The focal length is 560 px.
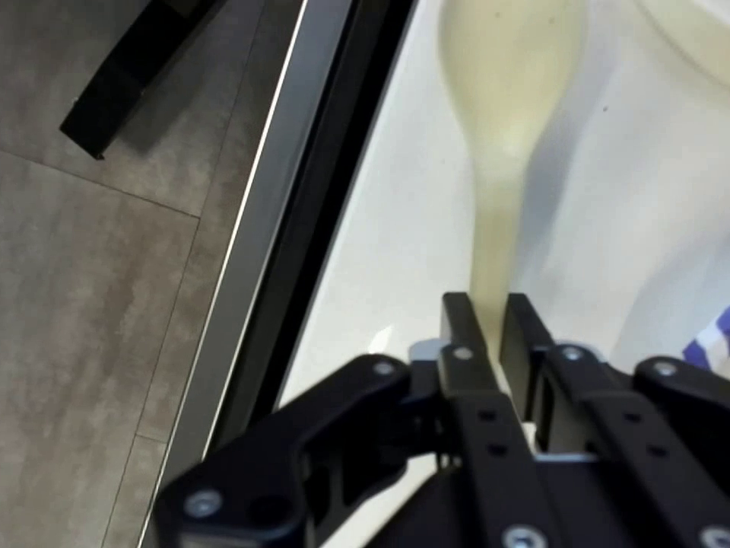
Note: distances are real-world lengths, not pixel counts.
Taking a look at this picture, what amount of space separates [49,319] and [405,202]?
1.120 m

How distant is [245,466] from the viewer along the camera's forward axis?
9.1cm

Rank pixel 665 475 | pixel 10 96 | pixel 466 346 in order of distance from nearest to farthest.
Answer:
pixel 665 475 < pixel 466 346 < pixel 10 96

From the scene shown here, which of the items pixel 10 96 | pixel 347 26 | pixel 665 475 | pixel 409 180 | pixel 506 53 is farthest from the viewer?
pixel 10 96

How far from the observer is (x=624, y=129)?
0.624ft

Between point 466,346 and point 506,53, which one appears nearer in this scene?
point 466,346

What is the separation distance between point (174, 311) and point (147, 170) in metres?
0.277

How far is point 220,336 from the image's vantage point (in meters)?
0.258

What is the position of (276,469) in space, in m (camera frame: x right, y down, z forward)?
(-0.014, 0.032, 0.091)

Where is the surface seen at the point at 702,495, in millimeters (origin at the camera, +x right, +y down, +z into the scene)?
(46, 30, 75)

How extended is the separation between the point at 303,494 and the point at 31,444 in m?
1.309

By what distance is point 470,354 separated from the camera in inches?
4.99

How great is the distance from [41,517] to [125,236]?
2.094 feet

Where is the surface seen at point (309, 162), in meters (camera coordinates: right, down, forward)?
(-0.023, -0.047, 0.238)

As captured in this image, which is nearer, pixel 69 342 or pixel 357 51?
pixel 357 51

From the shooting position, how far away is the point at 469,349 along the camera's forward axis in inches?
5.05

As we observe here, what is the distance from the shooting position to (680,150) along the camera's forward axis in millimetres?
192

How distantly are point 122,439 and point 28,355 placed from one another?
248mm

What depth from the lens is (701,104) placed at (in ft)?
0.620

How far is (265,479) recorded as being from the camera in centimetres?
8.9

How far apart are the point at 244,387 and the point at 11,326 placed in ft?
3.469

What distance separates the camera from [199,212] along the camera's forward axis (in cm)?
107.9

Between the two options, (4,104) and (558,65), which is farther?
(4,104)
